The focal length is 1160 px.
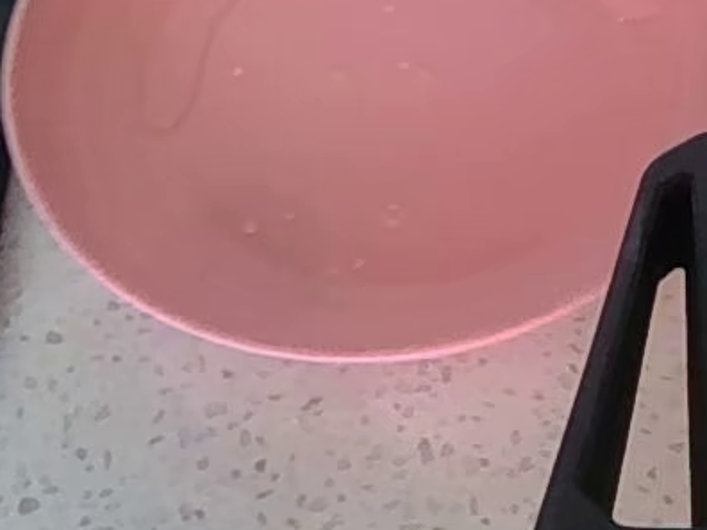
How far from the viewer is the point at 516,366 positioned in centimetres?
28.8

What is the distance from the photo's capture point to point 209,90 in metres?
0.34

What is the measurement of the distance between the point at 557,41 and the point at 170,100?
110 mm

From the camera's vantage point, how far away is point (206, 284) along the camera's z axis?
299mm

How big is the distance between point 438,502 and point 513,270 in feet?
0.20

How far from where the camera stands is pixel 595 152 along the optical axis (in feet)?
1.03

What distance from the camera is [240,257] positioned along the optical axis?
1.019 ft

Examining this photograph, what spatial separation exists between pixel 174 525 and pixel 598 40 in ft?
0.57

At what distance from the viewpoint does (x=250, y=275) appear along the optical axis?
0.30m

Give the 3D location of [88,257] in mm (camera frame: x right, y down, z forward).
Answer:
(-60, -2, 294)

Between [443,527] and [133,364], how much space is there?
0.09 meters

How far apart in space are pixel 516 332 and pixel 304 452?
5.9 cm

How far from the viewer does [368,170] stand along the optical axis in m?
0.32

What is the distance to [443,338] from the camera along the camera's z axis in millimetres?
276

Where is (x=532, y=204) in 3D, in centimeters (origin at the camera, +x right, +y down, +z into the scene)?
(4.9, -1.7, 31.0)

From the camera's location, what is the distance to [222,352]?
307 mm

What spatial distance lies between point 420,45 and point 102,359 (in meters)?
0.12

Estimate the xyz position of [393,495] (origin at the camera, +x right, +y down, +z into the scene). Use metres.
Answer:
(0.011, 0.054, 0.279)
